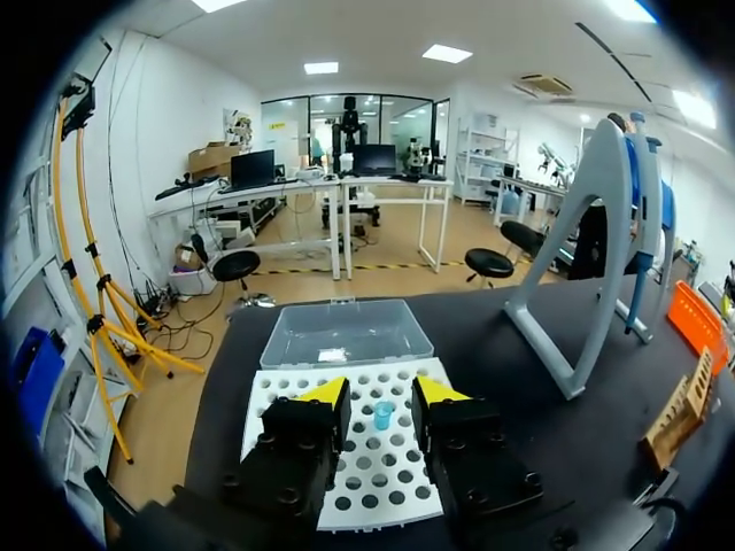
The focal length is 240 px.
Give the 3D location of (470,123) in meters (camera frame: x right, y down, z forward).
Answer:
(1.668, -3.022, 3.515)

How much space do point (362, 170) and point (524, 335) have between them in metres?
1.78

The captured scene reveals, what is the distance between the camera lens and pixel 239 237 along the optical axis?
2.20 m

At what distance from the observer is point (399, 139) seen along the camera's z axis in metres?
4.92

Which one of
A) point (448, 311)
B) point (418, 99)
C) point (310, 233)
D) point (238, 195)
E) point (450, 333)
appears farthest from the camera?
point (418, 99)

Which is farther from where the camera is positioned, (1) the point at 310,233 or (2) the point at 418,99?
(2) the point at 418,99

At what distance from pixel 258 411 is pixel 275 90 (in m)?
6.10

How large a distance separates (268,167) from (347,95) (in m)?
4.30

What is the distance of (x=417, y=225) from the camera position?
2.98 metres

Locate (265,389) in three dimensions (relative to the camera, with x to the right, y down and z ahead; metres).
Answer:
(-0.073, 0.066, 0.134)

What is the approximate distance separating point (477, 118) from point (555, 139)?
213.6cm

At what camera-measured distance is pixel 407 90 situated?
4139 millimetres

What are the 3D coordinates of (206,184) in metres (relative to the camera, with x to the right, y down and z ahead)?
(-1.212, -0.723, 1.273)

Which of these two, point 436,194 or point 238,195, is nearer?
point 238,195

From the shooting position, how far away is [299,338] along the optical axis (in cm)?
23.6

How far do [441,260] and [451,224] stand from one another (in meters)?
1.18

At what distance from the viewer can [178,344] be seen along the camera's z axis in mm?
1153

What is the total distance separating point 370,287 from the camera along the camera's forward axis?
176.0cm

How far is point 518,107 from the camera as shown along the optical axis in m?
3.30

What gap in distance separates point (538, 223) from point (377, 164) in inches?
134.33

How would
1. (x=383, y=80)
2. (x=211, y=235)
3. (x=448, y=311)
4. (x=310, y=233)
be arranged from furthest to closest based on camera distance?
(x=383, y=80) > (x=310, y=233) > (x=211, y=235) > (x=448, y=311)

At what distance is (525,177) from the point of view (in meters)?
4.14

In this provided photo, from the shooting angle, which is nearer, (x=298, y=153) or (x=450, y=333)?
(x=450, y=333)
